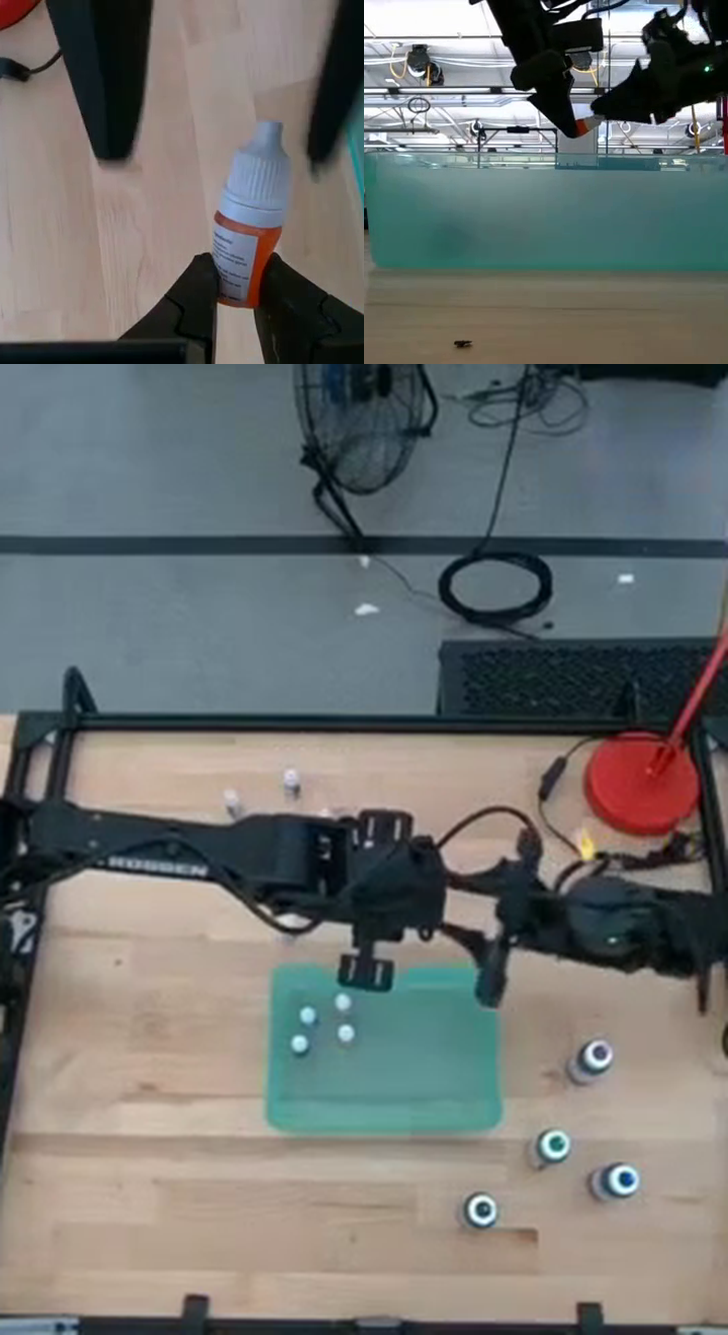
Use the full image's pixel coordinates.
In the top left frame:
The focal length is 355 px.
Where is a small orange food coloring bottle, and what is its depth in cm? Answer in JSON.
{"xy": [251, 208], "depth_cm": 8.8}
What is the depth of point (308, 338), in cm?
6.2
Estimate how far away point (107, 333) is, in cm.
27.4
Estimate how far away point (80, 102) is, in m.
0.075
